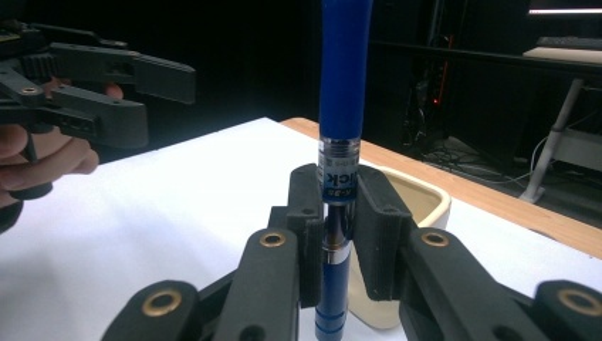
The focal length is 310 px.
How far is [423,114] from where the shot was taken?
193.4 cm

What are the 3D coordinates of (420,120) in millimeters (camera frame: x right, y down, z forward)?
(746, -312, 1918)

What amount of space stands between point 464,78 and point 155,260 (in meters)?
2.001

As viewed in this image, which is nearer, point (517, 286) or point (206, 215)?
point (517, 286)

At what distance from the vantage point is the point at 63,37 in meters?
0.203

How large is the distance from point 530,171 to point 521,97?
0.417m

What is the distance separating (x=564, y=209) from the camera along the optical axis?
147.2 cm

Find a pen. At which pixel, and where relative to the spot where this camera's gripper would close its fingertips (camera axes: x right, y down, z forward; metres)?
(344, 107), offset (0.001, -0.021, -0.040)

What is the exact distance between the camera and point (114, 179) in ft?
1.560

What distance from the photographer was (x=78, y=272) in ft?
1.020

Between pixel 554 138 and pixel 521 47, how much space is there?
1.613 feet

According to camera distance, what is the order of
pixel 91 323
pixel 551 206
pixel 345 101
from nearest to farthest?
pixel 345 101 < pixel 91 323 < pixel 551 206

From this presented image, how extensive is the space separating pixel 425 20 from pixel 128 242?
6.599 feet

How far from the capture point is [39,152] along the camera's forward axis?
0.675 ft

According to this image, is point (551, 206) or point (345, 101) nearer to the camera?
point (345, 101)

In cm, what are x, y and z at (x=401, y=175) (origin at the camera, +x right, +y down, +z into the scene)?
(8.9, 0.5, 27.5)

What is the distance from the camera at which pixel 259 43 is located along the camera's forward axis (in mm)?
1410

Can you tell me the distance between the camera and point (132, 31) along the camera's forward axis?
1053mm
